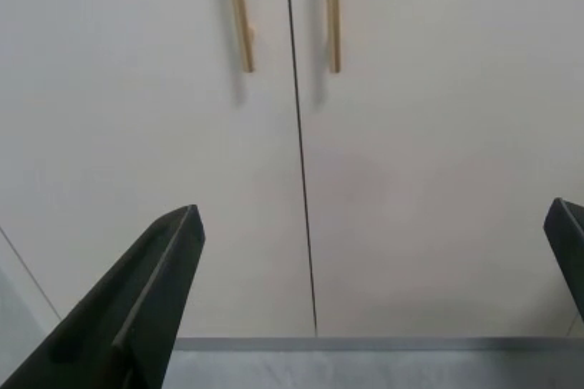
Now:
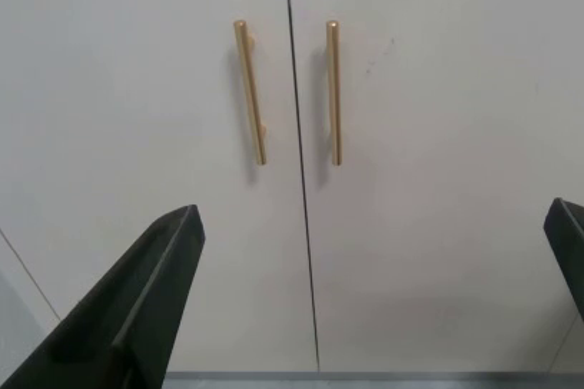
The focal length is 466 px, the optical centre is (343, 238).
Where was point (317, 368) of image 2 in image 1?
[314, 333]
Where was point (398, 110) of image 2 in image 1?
[405, 8]
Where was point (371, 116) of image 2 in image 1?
[374, 16]
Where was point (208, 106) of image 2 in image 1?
[188, 4]
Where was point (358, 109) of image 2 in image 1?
[359, 7]
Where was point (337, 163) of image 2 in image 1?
[335, 71]
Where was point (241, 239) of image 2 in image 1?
[228, 174]
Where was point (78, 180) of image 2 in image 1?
[44, 103]
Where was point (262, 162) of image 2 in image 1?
[250, 70]
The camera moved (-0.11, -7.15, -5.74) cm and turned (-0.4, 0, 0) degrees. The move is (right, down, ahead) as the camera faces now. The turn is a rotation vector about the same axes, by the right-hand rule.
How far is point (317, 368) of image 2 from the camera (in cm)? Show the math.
Same point in image 1: (314, 333)
Lens distortion: small
Corrected for the turn = (314, 333) rotated by (0.4, 0, 0) degrees = (314, 330)
Parallax in y = 330 - 368 = -38 px
Pixels from centre = 330 - 238 = 92 px
Depth = (focal length * move down - pixels from centre * move ahead) / parallax = (466 * (-7.15) - 92 * (-5.74)) / (-38) = (-3331.9 - (-528.08)) / (-38) = -2803.82 / (-38) = 73.8 cm
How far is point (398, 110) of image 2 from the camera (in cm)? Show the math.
Same point in image 1: (405, 8)
Lens distortion: small
Corrected for the turn = (405, 8) rotated by (0.4, 0, 0) degrees = (405, 4)
Parallax in y = 4 - 110 = -106 px
Pixels from centre = 4 - 238 = -234 px
Depth = (focal length * move down - pixels from centre * move ahead) / parallax = (466 * (-7.15) - (-234) * (-5.74)) / (-106) = (-3331.9 - 1343.16) / (-106) = -4675.06 / (-106) = 44.1 cm
